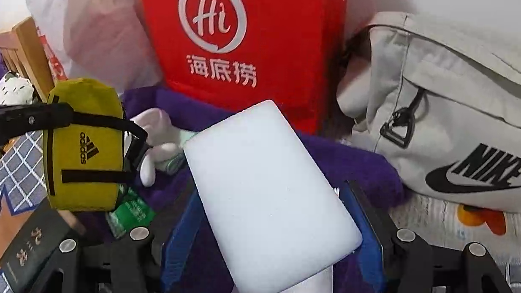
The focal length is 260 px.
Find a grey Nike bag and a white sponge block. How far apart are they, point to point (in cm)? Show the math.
Grey Nike bag: at (470, 116), depth: about 18.8 cm
White sponge block: at (267, 192), depth: about 9.8 cm
Gap across the image: about 18.5 cm
Depth gap = 18.8 - 9.8 = 9.0 cm
Distance = sqrt(gap across the image^2 + depth gap^2) = sqrt(18.5^2 + 9.0^2) = 20.6 cm
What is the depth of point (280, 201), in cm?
9.6
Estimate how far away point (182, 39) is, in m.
0.28
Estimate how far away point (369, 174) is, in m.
0.25
